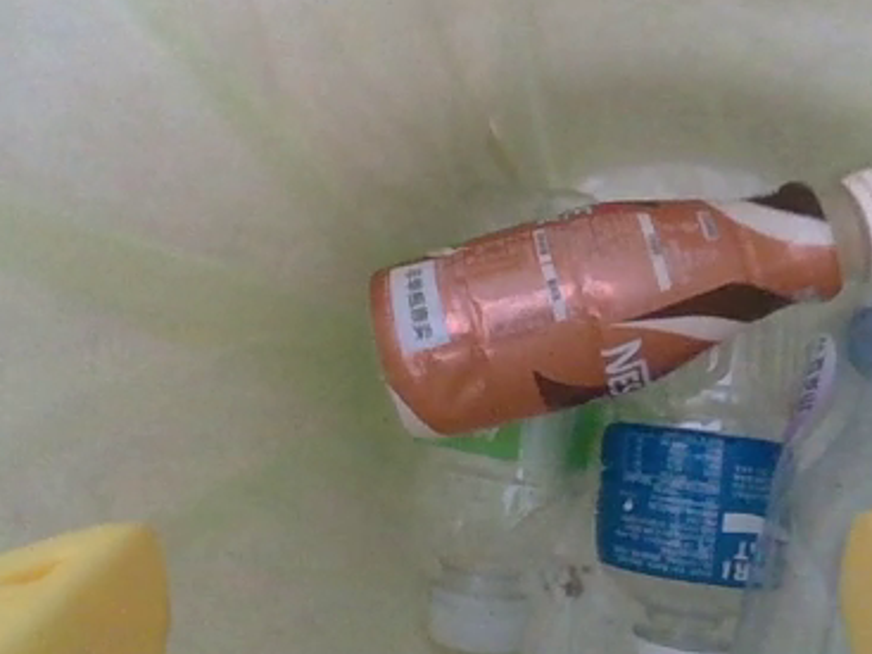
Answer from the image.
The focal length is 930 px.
If someone pokes the left side of the blue-labelled bottle at (692,507) from the camera's perspective, does it slide farther or closer with respect to the green-labelled bottle at (485,507)?
Answer: farther
When the blue-labelled bottle at (692,507) is pulled away from the green-labelled bottle at (485,507), which side of the blue-labelled bottle at (692,507) goes last, left or right?
Answer: left
Suppose a robot must pull the brown-labelled bottle at (609,305), not push it, so it ends up further off-centre in the image. Which side of the brown-labelled bottle at (609,305) should the gripper hold, right or left?
Answer: right
If a level laser beam moves downward across the image from its top, which of the brown-labelled bottle at (609,305) or the blue-labelled bottle at (692,507) does it cross first?
Answer: the brown-labelled bottle
